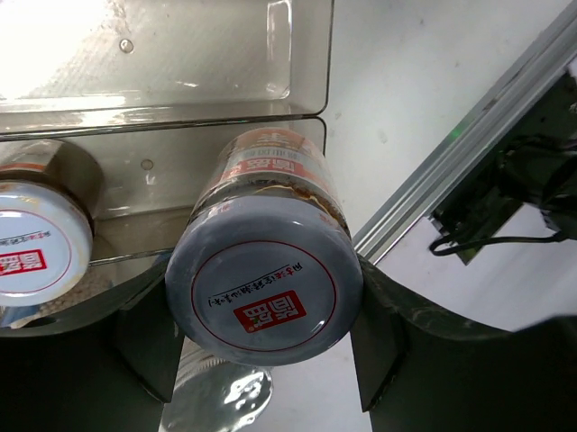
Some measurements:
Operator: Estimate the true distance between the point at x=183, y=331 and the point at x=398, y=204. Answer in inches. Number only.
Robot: 11.6
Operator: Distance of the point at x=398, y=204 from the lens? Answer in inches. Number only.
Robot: 14.3
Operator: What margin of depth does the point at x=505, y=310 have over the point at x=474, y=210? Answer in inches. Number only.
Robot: 5.2
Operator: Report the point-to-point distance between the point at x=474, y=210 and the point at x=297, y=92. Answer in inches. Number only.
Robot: 10.2
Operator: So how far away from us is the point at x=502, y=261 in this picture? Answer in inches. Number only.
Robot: 18.5
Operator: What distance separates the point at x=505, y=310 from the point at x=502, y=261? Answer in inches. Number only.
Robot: 4.4
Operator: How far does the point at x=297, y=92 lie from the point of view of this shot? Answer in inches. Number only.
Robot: 10.8
